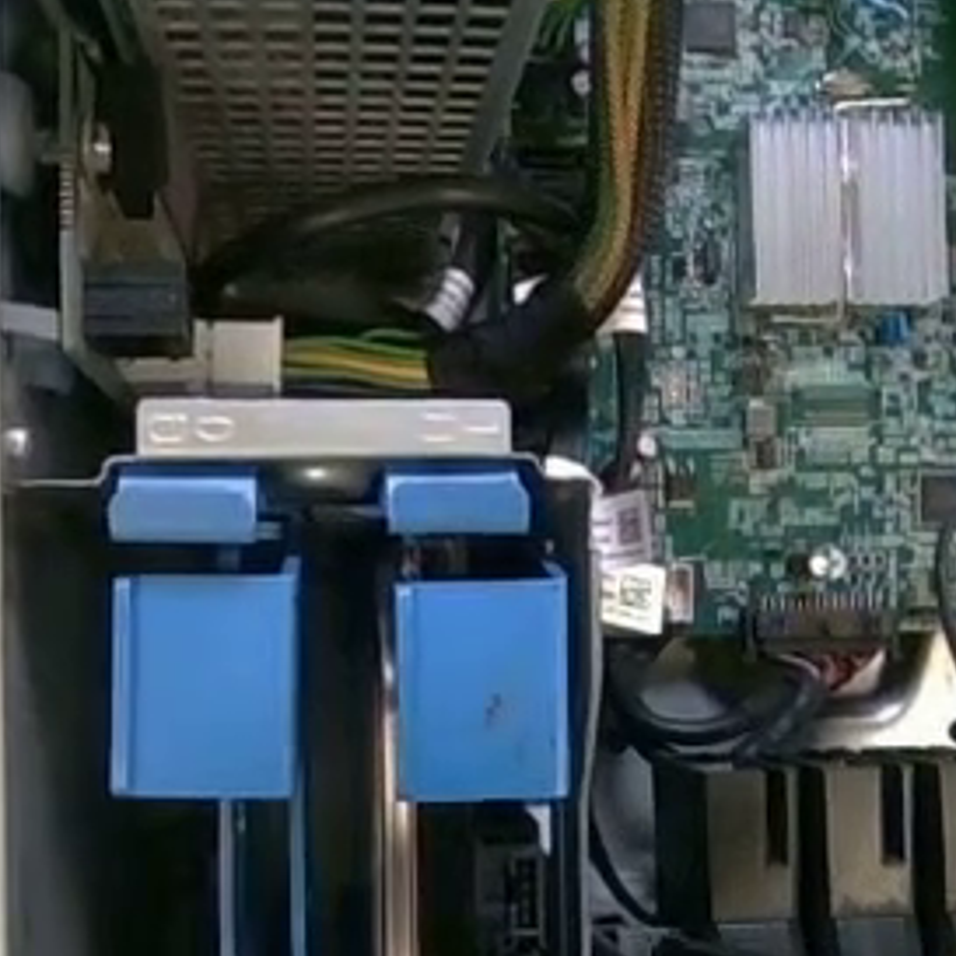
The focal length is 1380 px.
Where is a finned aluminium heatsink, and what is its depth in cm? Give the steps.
Location: (842, 183)
Opposite edges: (748, 216), (947, 205)
Apparent size = √((947 − 748)² + (216 − 205)²) = 199 px
Real size ≈ 4.5 cm
Depth = focal length × real size ÷ apparent size = 1380 × 4.5 ÷ 199 = 31.2 cm
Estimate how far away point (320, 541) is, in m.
0.18
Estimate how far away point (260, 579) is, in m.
0.16
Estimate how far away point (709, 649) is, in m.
0.31
